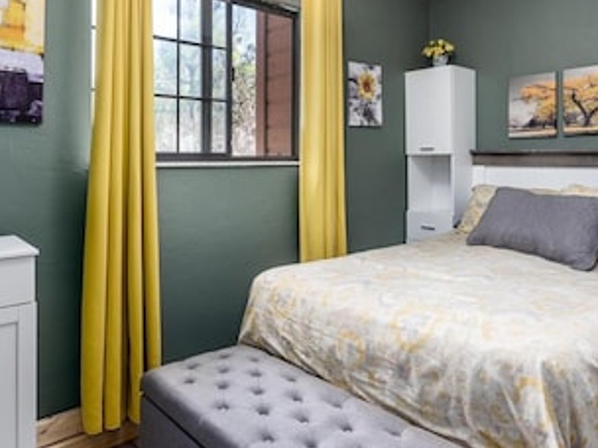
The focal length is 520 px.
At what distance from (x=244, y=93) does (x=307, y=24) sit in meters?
0.57

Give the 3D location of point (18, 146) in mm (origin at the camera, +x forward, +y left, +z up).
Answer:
(2153, 1142, 332)

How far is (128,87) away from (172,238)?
2.58 ft

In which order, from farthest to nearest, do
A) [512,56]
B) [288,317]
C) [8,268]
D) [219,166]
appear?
[512,56] > [219,166] > [288,317] > [8,268]

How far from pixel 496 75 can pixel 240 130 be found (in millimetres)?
1934

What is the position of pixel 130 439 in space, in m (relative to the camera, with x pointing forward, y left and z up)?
(2.53, 0.75, -0.95)

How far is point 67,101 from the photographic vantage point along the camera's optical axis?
2255mm

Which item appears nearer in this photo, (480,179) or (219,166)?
(219,166)

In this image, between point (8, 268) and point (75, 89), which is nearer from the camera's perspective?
point (8, 268)

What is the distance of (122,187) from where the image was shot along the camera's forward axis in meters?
2.33

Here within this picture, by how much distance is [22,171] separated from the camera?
217 centimetres

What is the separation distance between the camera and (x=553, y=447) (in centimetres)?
132

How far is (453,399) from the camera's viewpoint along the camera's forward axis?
1.54 meters

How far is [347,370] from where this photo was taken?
1840 mm

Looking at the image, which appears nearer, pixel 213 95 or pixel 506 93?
pixel 213 95

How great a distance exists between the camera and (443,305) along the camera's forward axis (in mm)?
1773

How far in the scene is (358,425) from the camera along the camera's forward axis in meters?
1.59

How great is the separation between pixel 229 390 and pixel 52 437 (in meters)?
0.97

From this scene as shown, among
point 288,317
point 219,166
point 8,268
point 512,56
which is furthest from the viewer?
point 512,56

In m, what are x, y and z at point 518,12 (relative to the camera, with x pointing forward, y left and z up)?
(3.40, -1.55, 1.49)

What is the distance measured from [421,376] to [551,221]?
4.60ft

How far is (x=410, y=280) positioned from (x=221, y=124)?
4.61 feet

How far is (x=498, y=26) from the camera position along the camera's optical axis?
3.52 m
